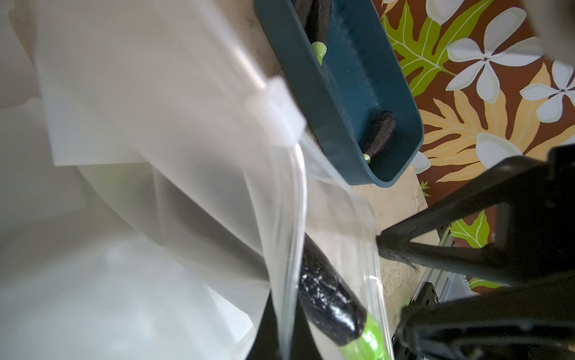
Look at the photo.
(1) eggplant visible? (yes/no)
Solution: Yes.
(2) How far away does the spot at (469, 337) sit from the point where this was shot (cm)?
Solution: 7 centimeters.
